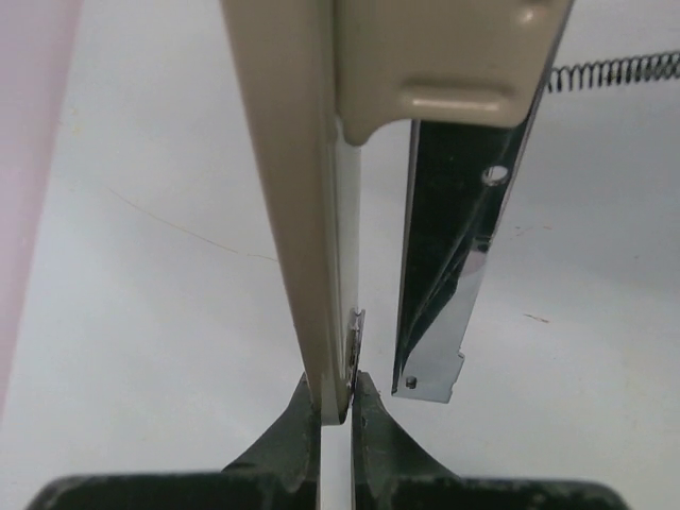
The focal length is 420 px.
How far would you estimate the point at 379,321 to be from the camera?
22.1cm

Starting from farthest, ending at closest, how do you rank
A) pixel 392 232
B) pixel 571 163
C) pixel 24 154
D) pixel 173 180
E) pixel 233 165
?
1. pixel 24 154
2. pixel 173 180
3. pixel 233 165
4. pixel 392 232
5. pixel 571 163

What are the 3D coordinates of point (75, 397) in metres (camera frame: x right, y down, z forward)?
(-0.273, 0.142, 0.419)

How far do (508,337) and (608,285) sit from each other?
4.6 centimetres

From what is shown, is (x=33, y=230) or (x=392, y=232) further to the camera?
(x=33, y=230)

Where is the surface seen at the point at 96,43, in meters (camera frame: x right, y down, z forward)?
(-0.196, -0.171, 0.326)

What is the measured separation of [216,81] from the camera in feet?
0.864

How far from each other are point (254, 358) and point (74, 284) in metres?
0.233

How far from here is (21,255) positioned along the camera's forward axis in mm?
448

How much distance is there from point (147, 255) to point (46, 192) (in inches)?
6.46

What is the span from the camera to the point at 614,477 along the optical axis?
0.565 feet

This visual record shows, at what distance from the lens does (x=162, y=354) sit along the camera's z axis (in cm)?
33.0

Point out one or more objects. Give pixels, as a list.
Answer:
- thin coiled spring (616, 72)
- stapler (298, 213)

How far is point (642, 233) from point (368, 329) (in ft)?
0.431

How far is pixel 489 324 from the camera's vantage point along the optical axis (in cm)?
19.2

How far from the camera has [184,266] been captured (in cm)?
30.2

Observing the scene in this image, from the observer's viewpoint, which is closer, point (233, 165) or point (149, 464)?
point (233, 165)

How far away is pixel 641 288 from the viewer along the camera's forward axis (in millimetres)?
161
